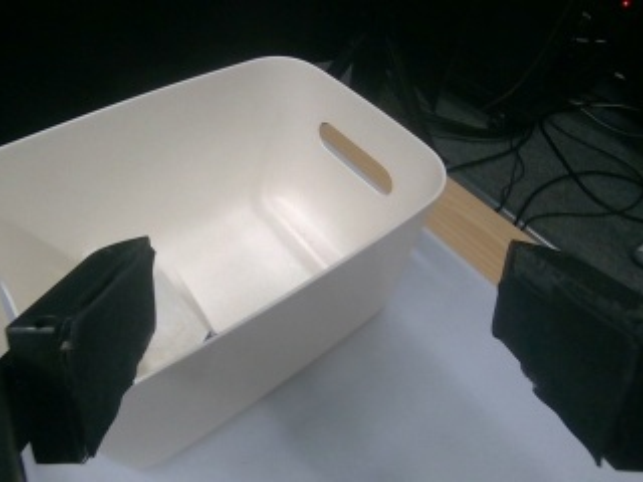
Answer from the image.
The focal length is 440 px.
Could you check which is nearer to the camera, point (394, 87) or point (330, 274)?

point (330, 274)

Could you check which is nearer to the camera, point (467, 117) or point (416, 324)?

point (416, 324)

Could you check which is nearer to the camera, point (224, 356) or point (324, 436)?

point (224, 356)

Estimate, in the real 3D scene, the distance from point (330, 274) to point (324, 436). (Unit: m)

0.148 m

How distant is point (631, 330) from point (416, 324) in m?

0.308 m

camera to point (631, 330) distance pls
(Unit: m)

0.067 m

